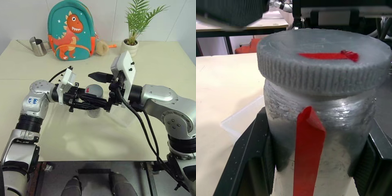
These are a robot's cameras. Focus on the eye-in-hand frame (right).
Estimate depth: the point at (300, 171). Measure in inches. 2.5 in
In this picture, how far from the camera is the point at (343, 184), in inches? 2.8 in
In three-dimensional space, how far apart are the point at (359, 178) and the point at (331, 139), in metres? 0.029 m
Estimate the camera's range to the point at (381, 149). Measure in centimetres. 5.9 cm
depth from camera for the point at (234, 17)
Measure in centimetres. 7.9 cm
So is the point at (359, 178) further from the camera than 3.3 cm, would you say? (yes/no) yes
